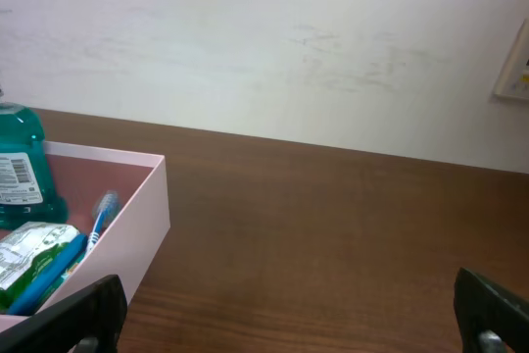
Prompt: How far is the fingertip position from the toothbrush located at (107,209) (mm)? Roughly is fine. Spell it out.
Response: Two hundred eighty-two millimetres

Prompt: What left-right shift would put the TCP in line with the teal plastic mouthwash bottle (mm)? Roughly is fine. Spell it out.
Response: Two hundred fifty-six millimetres left

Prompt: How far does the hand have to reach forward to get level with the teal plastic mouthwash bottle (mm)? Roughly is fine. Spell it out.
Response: Two hundred millimetres

